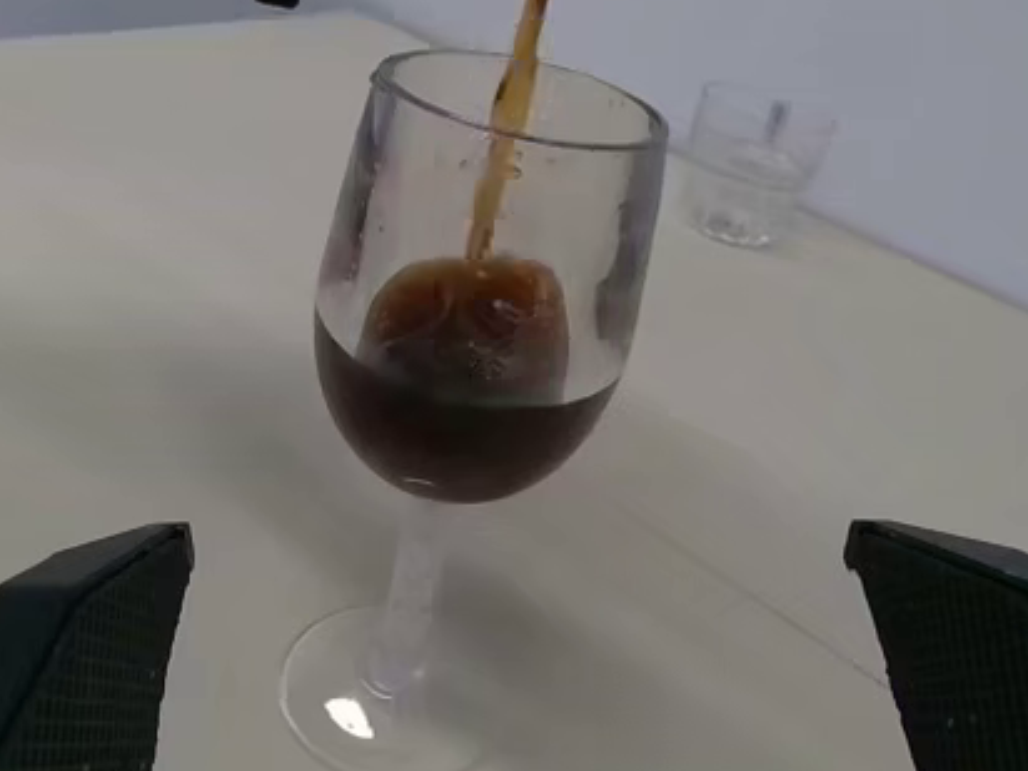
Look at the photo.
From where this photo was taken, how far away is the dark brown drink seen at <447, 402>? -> 8.0 inches
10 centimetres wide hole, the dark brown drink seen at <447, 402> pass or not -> Yes
